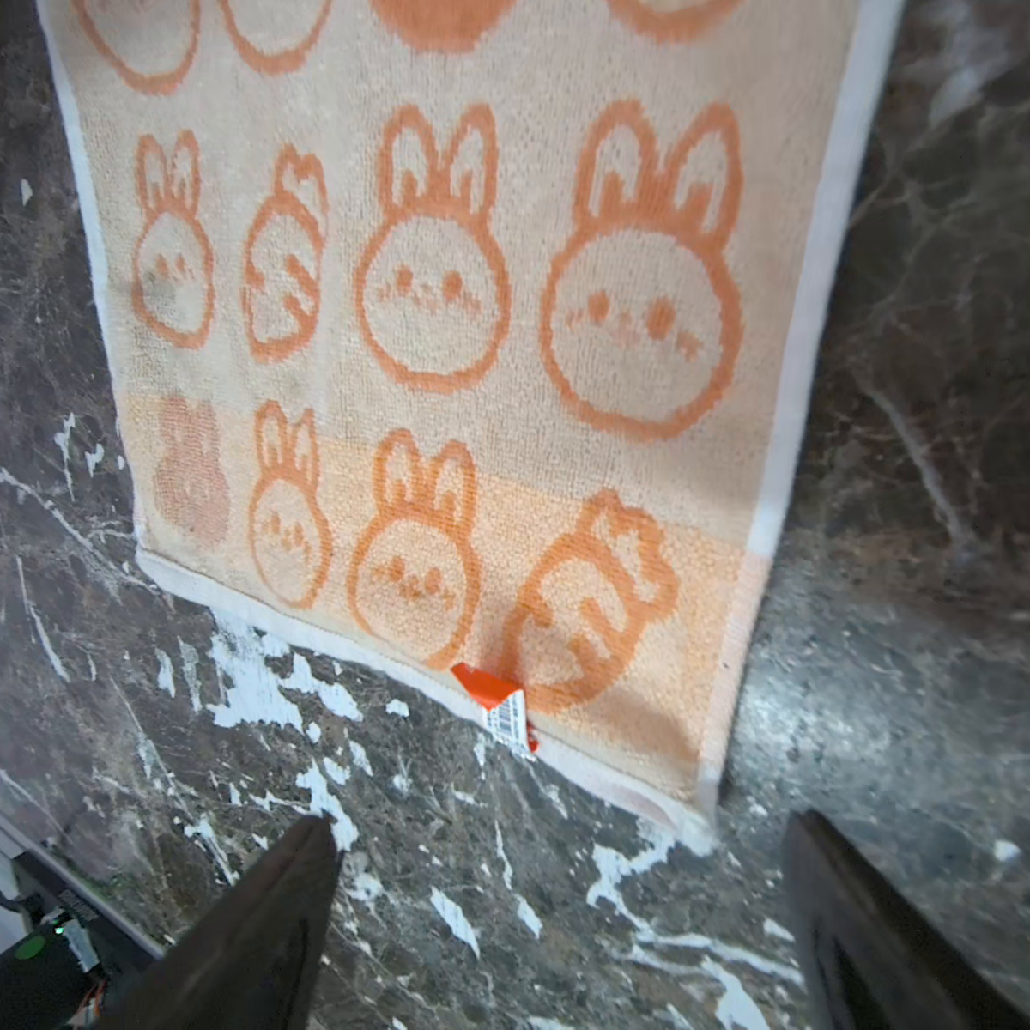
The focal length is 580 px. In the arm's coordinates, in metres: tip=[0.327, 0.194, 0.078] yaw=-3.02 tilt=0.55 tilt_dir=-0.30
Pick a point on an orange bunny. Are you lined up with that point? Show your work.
Orange bunny: pixel (413, 581)
Going straight down, the gripper lands at: (669, 669)
Error right in the image ≈ -0.080 m
Error up in the image ≈ 0.010 m
Image right, in the arm's axes = (cos(yaw), sin(yaw)) = (cos(-3.02), sin(-3.02)) = (-0.993, -0.121)
Image up, in the arm's axes = (-sin(yaw), cos(yaw)) = (0.121, -0.993)
Move = error right × image right + error up × image up = -0.080 × (-0.993, -0.121) + 0.010 × (0.121, -0.993) = (0.081, 0.000) m
Target = tip + move = (0.327, 0.194) + (0.081, 0.000) = (0.408, 0.194) m
Distance to move = √(0.081² + 0.000²) = 0.081 m
Lined up (within 0.02 m)? 0.081 ≥ 0.02, so no
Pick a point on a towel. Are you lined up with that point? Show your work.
Towel: pixel (464, 233)
Going straight down, the gripper lands at: (669, 669)
Error right in the image ≈ -0.059 m
Error up in the image ≈ 0.102 m
Image right, in the arm's axes = (cos(yaw), sin(yaw)) = (cos(-3.02), sin(-3.02)) = (-0.993, -0.121)
Image up, in the arm's axes = (-sin(yaw), cos(yaw)) = (0.121, -0.993)
Move = error right × image right + error up × image up = -0.059 × (-0.993, -0.121) + 0.102 × (0.121, -0.993) = (0.071, -0.094) m
Target = tip + move = (0.327, 0.194) + (0.071, -0.094) = (0.398, 0.100) m
Distance to move = √(0.071² + (-0.094)²) = 0.118 m
Lined up (within 0.02 m)? 0.118 ≥ 0.02, so no
